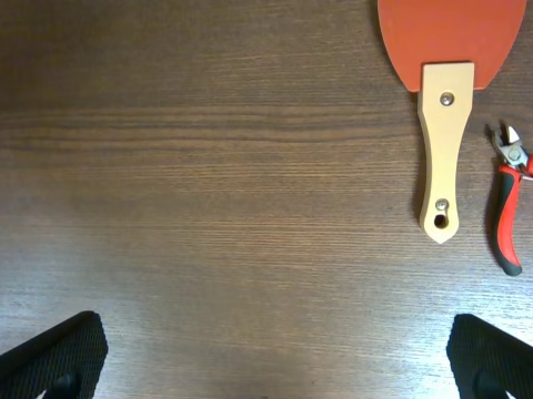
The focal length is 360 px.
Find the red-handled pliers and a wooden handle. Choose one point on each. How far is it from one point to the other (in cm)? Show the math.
Red-handled pliers: at (522, 165), depth ≈ 26.2 cm
Wooden handle: at (448, 78), depth ≈ 25.4 cm
Gap across the image ≈ 8.5 cm
Depth gap = 26.2 - 25.4 = 0.8 cm
Total distance = √(gap across the image² + depth gap²) = √(8.5² + 0.8²) = 8.5 cm
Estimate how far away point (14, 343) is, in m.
0.360
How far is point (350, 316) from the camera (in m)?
0.302
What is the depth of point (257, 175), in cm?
30.1
